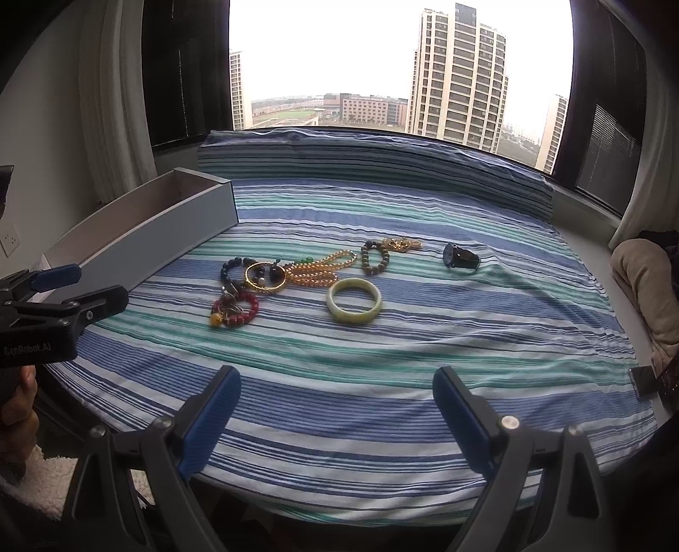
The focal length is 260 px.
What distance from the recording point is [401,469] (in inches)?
8.24

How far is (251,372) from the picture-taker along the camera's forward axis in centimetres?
28.6

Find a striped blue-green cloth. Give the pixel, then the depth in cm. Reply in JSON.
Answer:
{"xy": [382, 361], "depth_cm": 30.1}

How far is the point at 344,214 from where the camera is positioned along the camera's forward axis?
0.561 m

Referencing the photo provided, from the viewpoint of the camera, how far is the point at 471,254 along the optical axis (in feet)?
1.413

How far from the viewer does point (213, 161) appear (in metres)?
0.732

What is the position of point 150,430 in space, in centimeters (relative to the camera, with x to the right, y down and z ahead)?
(-6.3, 4.7, 6.3)

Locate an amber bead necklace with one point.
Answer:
[318, 268]

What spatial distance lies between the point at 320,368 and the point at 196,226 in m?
0.367

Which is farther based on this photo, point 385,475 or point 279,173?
point 279,173

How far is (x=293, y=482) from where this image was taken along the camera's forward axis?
0.651ft

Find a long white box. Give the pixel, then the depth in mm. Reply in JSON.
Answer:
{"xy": [140, 238], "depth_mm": 356}

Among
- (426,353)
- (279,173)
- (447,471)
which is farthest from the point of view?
(279,173)

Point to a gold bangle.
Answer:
[265, 277]

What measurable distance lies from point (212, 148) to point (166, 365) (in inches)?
29.33

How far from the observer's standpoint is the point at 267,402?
26.2 cm

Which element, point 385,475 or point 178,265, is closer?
point 385,475

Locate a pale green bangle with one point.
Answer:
[354,302]

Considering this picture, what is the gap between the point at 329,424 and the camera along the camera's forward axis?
0.805 feet

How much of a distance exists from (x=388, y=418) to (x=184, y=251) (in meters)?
0.458

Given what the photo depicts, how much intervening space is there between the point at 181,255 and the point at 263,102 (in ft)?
2.256

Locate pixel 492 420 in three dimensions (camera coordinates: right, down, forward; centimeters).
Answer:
(5.5, 4.5, 7.1)

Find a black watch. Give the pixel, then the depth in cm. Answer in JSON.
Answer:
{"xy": [461, 257], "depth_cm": 41.9}
